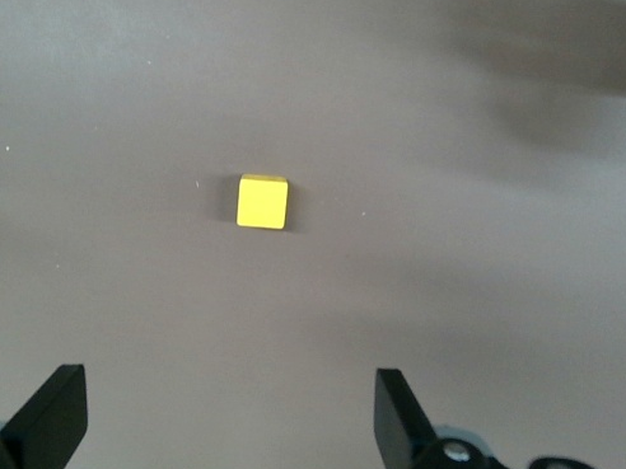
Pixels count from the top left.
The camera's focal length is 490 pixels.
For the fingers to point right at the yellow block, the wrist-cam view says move up.
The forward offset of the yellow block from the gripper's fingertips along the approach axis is 14.1 inches.
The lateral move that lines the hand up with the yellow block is 0.3 inches right.
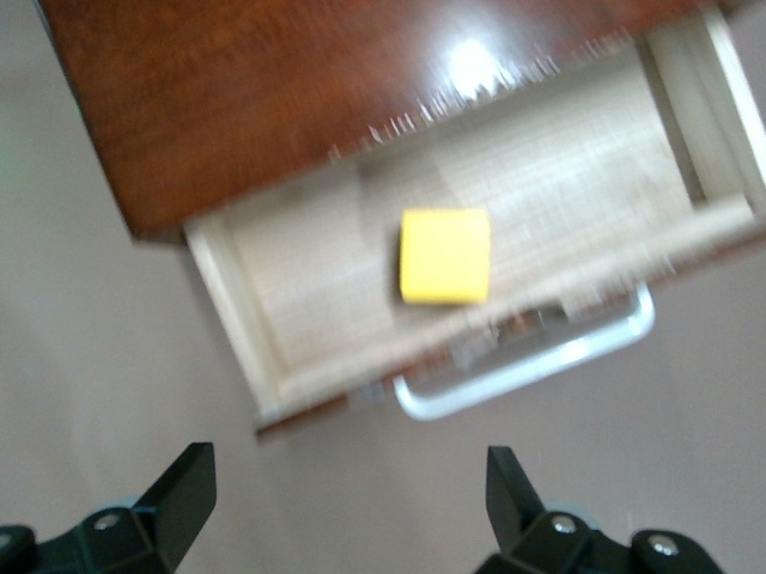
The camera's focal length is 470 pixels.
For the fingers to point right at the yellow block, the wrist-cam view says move up.
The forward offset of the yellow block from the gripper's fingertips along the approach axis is 5.0 inches.
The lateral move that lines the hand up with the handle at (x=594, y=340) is 6.6 inches right.
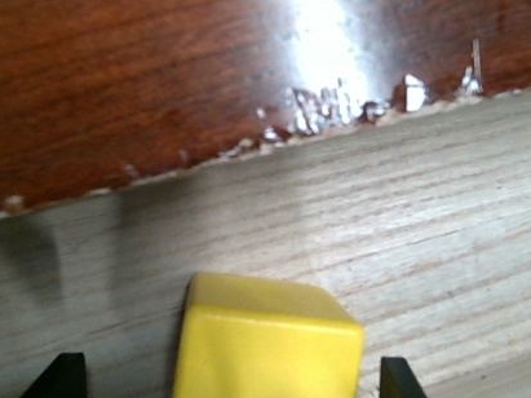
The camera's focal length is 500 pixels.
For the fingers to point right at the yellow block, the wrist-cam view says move up.
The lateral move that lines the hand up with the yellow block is 0.4 inches right.
